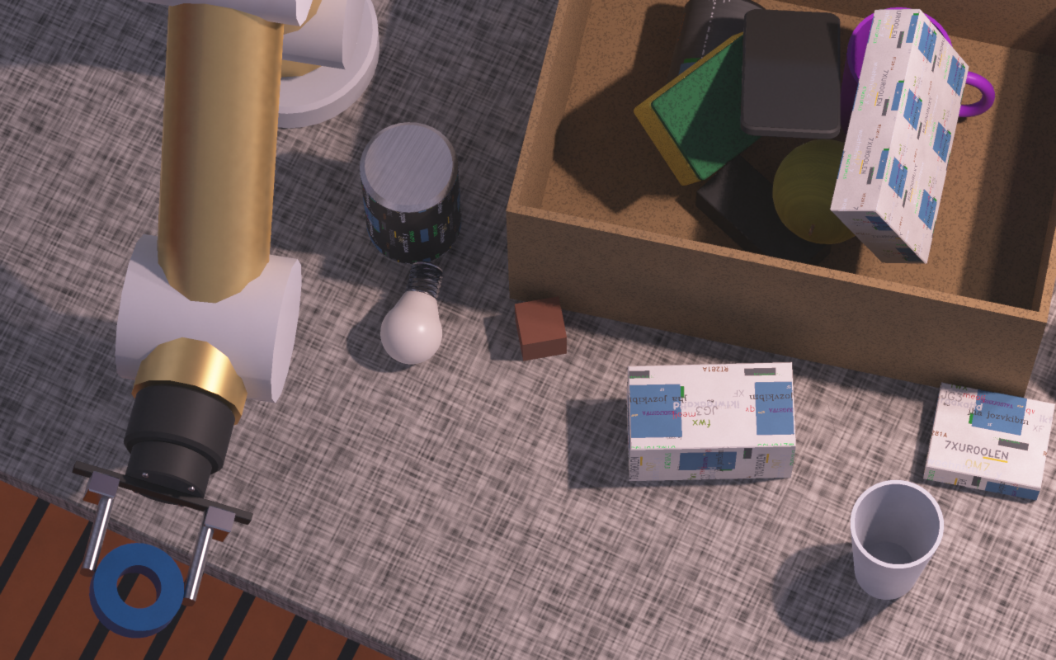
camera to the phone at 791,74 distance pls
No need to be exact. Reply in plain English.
I'd say 2.9 metres.

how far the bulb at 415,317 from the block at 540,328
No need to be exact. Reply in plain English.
Approximately 0.1 metres.

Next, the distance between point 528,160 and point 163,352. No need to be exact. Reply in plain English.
~0.3 metres

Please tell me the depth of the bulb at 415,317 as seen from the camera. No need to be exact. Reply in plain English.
I'd say 3.0 metres.

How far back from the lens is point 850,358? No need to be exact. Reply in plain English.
Looks like 3.0 metres.

